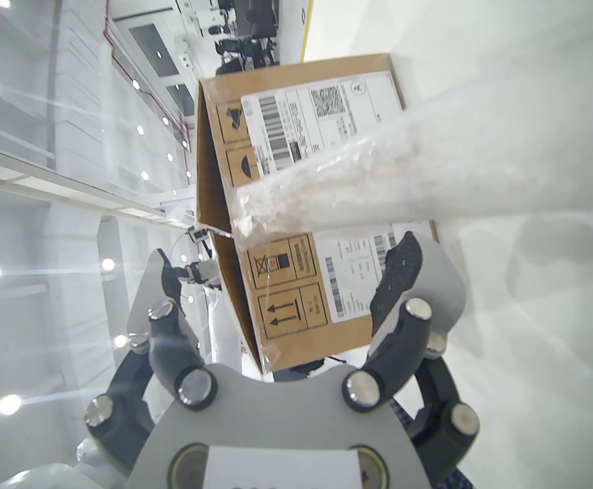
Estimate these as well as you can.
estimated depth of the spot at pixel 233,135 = 15.1 cm.
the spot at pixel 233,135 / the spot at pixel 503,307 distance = 20.5 cm.
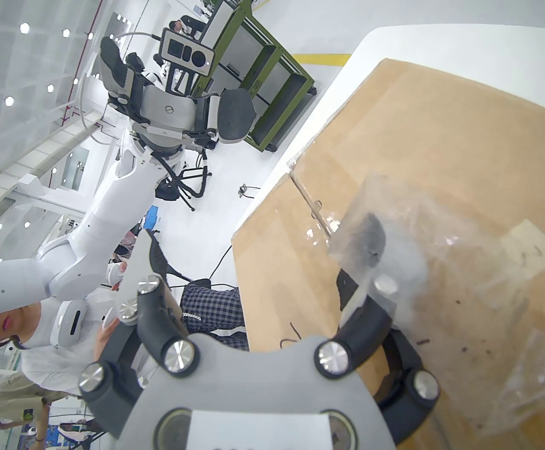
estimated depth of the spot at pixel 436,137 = 10.4 cm.
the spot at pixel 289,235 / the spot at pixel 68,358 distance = 86.2 cm.
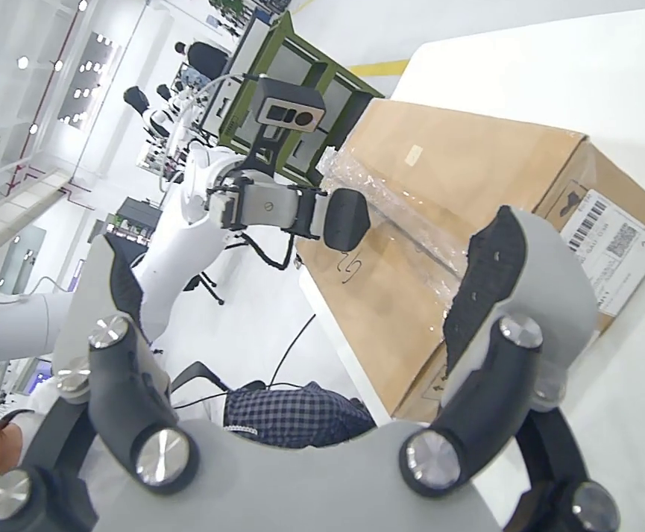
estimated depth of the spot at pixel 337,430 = 97.5 cm.
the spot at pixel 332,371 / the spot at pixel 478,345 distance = 153.2 cm.
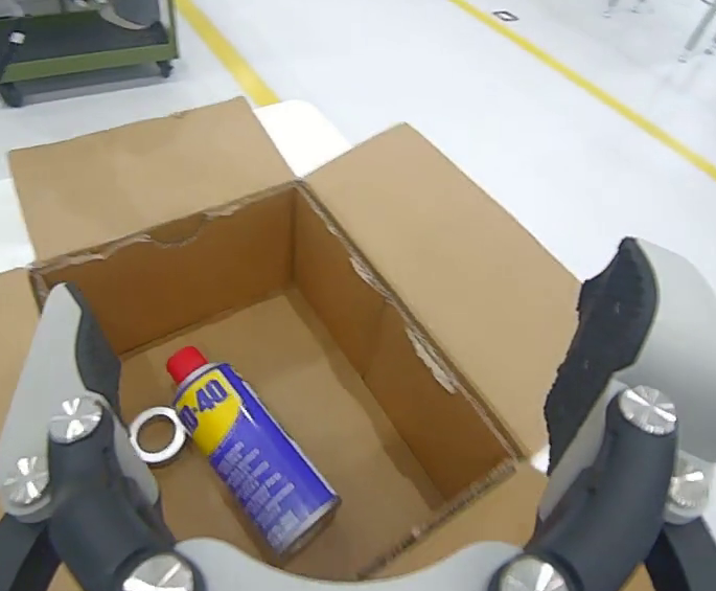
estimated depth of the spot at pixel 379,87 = 192.9 cm.
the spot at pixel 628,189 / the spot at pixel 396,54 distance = 111.7 cm.
